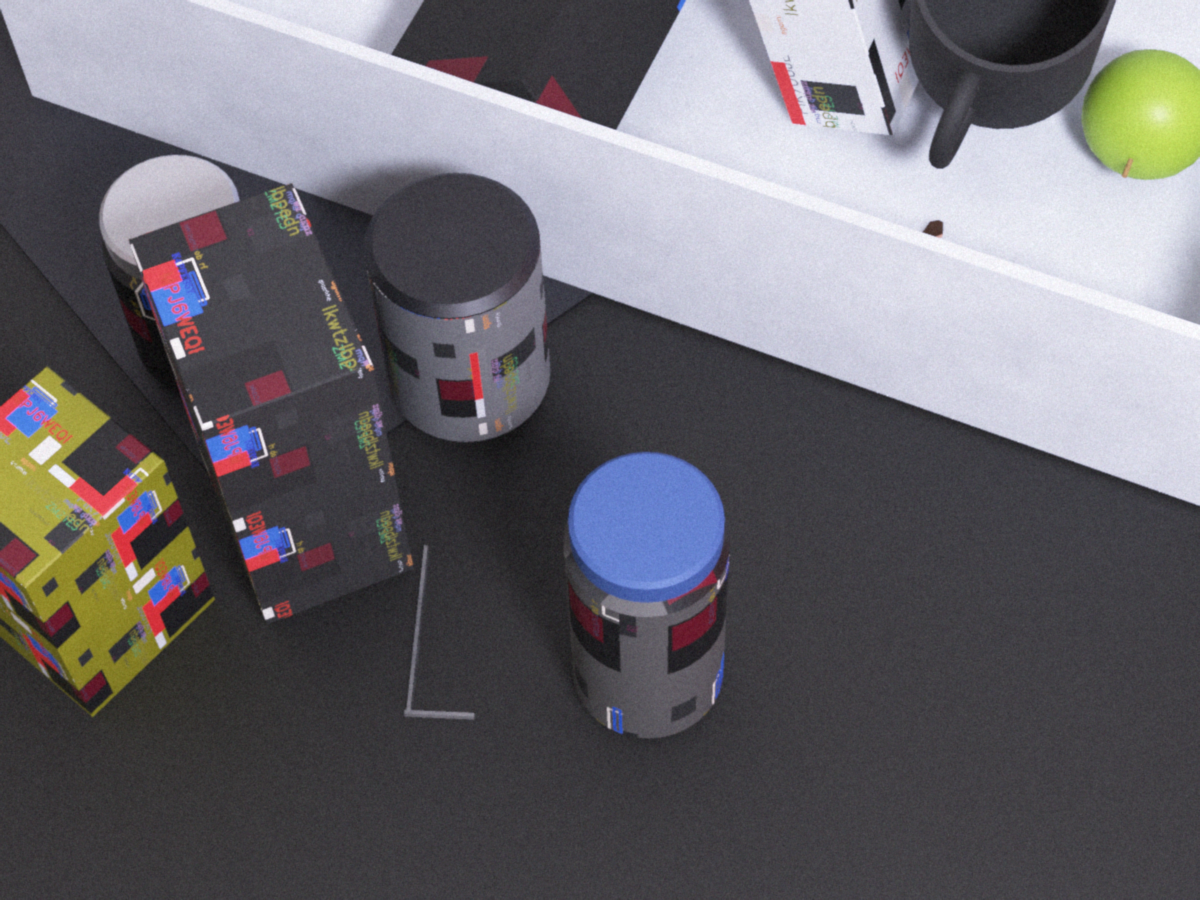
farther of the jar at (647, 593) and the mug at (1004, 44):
the mug
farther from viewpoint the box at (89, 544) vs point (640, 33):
point (640, 33)
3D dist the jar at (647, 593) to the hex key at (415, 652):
0.171 metres
